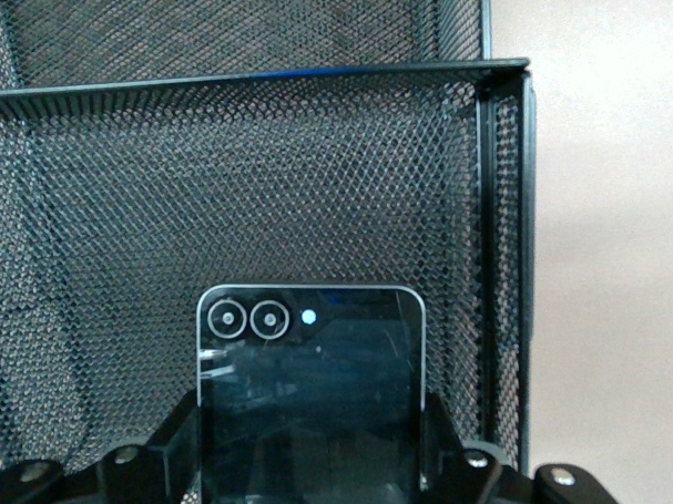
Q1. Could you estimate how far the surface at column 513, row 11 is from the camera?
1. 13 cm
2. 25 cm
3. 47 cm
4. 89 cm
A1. 2

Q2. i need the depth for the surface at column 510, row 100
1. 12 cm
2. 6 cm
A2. 1

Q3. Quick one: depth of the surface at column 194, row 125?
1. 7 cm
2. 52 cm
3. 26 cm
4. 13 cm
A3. 3

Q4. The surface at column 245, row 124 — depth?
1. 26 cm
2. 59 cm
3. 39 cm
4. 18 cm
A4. 1

